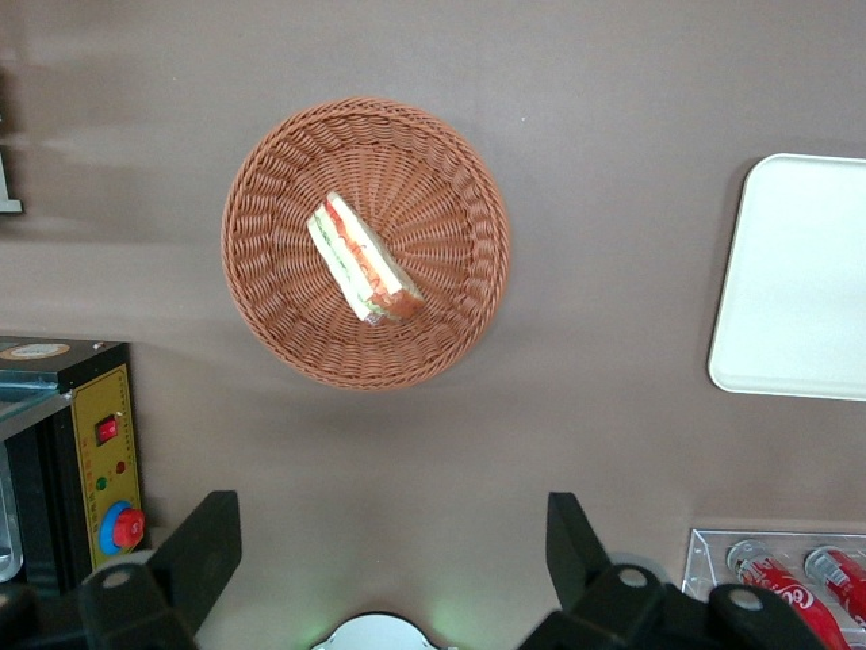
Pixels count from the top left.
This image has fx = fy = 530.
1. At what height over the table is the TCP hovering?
Approx. 43.9 centimeters
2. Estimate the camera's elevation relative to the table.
Approx. 58.5 centimeters
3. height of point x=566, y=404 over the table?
Approx. 0.0 centimeters
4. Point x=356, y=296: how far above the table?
Approx. 11.2 centimeters
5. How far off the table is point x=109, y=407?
Approx. 5.2 centimeters
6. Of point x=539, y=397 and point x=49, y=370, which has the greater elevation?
Point x=49, y=370
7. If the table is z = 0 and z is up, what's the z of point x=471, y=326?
Approx. 4.9 centimeters
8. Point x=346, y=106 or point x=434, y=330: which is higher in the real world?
Point x=346, y=106
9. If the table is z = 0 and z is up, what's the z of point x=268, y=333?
Approx. 4.7 centimeters
